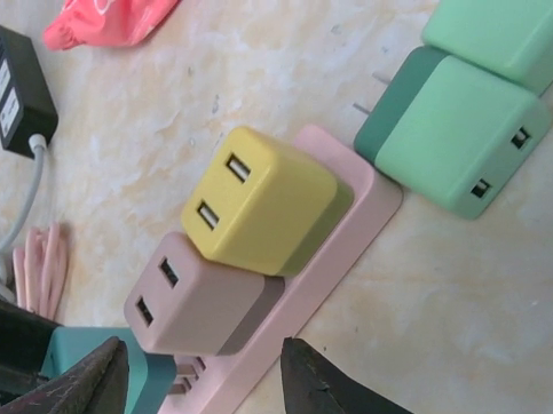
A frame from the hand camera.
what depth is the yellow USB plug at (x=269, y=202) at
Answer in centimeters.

15.0

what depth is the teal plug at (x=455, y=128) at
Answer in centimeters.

15.1

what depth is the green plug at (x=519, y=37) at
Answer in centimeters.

14.1

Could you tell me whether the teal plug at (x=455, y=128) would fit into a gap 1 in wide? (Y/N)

N

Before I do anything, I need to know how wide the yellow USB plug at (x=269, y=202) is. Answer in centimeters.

4.7

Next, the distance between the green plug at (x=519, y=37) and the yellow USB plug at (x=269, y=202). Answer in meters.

0.086

